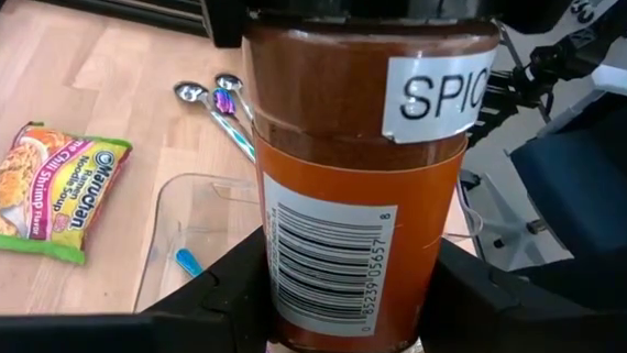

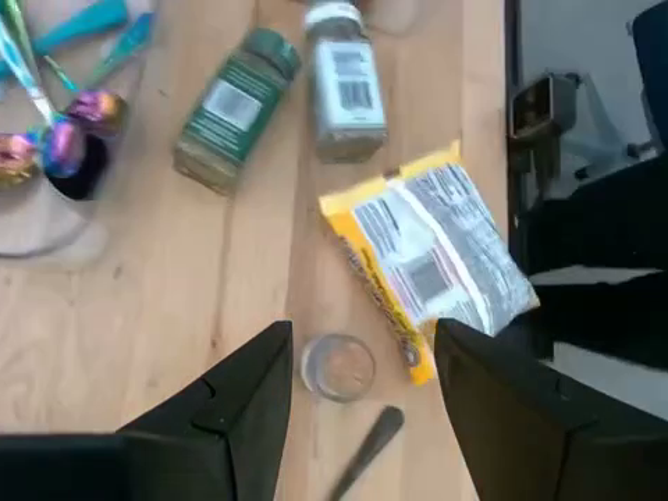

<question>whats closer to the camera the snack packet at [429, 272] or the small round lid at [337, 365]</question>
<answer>the small round lid</answer>
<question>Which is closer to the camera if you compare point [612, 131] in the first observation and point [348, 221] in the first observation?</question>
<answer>point [348, 221] in the first observation</answer>
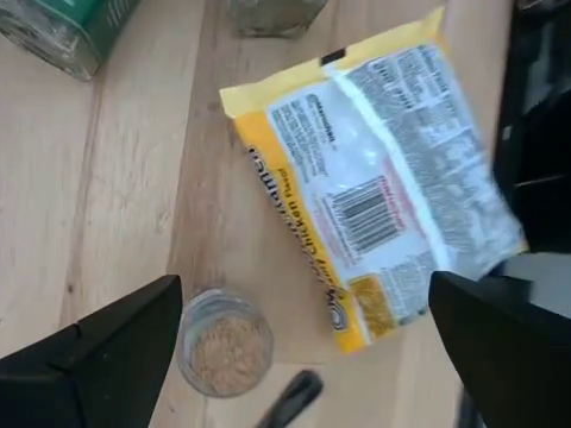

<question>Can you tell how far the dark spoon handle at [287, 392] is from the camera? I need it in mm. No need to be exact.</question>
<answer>~210 mm</answer>
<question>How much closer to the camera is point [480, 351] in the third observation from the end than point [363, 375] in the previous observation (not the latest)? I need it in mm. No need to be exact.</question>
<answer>195 mm</answer>
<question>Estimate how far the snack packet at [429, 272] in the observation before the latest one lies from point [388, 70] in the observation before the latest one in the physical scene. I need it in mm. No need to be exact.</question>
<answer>~180 mm</answer>
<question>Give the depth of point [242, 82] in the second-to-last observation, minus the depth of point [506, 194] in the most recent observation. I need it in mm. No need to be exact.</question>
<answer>38 mm</answer>
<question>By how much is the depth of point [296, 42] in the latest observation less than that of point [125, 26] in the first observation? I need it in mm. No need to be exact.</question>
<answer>337 mm</answer>
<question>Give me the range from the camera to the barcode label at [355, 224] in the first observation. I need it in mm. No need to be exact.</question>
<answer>~63 mm</answer>
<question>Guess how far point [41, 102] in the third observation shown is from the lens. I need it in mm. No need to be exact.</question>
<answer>~178 mm</answer>
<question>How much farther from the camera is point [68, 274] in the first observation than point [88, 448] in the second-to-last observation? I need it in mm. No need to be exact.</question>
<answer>320 mm</answer>
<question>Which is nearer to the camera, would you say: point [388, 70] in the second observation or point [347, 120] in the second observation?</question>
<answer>point [347, 120] in the second observation</answer>
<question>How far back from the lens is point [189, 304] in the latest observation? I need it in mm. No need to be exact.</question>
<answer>~165 mm</answer>
